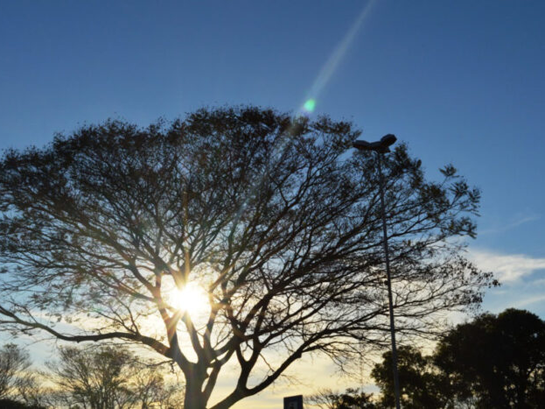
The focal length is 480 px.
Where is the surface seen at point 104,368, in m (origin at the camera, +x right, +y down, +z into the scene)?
(-10.29, 10.01, 29.28)

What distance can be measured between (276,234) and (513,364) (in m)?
26.1

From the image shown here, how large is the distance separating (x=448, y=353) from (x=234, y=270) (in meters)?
25.1

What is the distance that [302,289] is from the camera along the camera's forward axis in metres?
14.4

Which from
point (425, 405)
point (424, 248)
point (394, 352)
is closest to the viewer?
point (394, 352)

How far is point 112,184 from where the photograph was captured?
13.5 meters

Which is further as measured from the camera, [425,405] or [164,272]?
[425,405]

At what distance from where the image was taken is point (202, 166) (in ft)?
44.1

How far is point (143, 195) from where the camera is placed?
13647mm

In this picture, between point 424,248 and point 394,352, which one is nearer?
point 394,352

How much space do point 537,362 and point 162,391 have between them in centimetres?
2529

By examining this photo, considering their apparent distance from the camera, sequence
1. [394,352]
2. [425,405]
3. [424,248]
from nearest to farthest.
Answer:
1. [394,352]
2. [424,248]
3. [425,405]

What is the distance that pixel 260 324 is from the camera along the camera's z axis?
1475 cm

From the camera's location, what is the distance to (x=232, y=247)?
14.2 metres

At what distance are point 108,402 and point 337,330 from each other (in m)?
22.6

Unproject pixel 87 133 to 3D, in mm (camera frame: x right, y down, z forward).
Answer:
(-5382, -2057, 13854)

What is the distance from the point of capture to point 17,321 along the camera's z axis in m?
14.4

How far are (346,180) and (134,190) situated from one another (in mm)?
6239

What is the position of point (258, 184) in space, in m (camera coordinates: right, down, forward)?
(-0.41, -0.58, 13.84)

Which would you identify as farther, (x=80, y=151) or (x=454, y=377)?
(x=454, y=377)

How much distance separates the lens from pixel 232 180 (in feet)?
44.5

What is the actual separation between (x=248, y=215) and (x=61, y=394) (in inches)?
1079

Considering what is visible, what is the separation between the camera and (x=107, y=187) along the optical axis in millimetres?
13569
